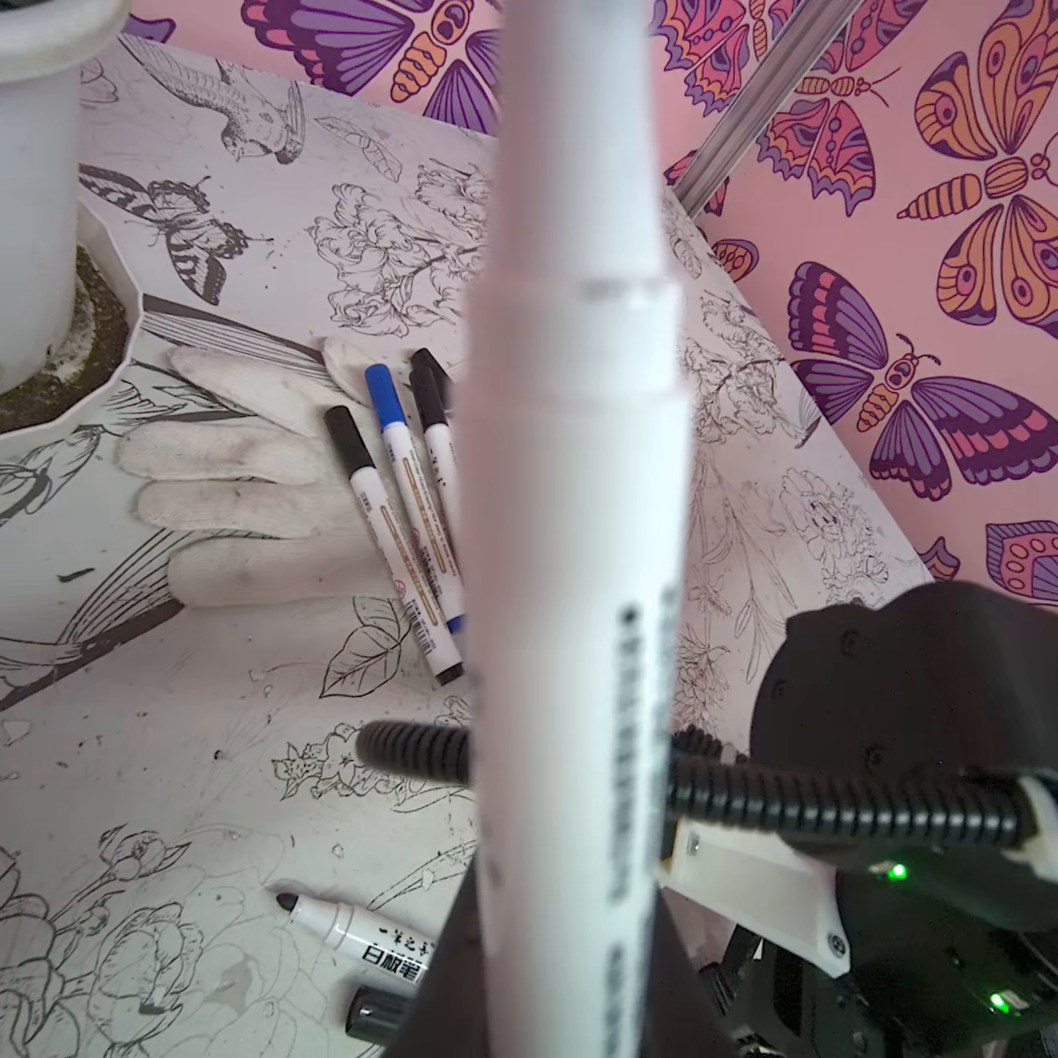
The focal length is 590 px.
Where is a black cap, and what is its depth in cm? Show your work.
Position in the image: (340, 424)
Endpoints: (331, 407), (361, 468)
Apparent size = sqrt((361 - 331)^2 + (468 - 407)^2) = 68 px
Real size: about 3.3 cm
Distance from the camera = focal length * real size / apparent size = 590 * 3.3 / 68 = 28.6 cm
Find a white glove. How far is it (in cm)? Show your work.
Position in the image: (317, 560)
Endpoints: (245, 358), (260, 603)
Apparent size = sqrt((260 - 245)^2 + (603 - 358)^2) = 245 px
Real size: about 11.5 cm
Distance from the camera = focal length * real size / apparent size = 590 * 11.5 / 245 = 27.7 cm
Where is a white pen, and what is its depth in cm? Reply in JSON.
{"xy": [358, 935], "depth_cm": 20.6}
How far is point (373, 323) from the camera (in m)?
0.362
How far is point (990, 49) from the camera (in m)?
0.545
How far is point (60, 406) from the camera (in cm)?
23.9
